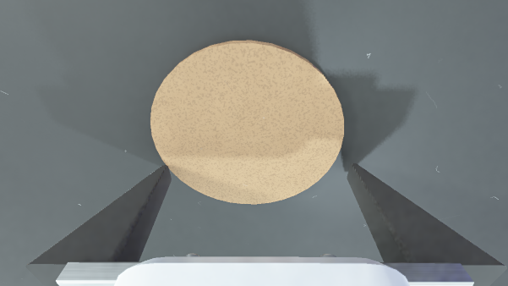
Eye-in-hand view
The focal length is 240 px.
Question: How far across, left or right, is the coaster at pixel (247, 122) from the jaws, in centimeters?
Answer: 0.5 cm left

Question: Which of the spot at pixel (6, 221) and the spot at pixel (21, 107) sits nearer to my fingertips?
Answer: the spot at pixel (21, 107)

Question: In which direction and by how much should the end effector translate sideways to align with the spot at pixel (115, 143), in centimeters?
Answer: 7.0 cm left

